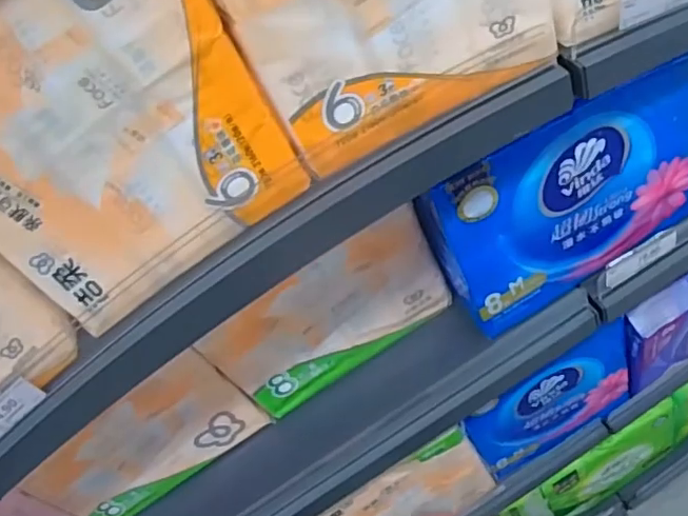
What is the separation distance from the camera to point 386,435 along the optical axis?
0.72 meters

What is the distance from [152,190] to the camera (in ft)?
1.34

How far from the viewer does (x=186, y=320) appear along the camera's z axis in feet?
1.54

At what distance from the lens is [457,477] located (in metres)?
0.91

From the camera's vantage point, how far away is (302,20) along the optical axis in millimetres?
377

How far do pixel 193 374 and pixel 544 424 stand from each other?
1.724ft

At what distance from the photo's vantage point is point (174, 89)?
37.4 cm

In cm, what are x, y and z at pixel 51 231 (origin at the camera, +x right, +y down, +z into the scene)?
(-19.4, -2.3, 39.3)

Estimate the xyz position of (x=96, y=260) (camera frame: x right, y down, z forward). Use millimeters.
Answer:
(-172, -4, 423)

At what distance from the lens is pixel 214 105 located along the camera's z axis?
1.290ft

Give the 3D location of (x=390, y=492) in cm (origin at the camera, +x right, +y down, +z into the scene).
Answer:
(5.3, 31.3, 83.6)

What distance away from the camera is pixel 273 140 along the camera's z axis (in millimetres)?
430

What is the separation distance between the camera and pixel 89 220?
40.3 centimetres

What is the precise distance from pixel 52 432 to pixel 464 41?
415 millimetres
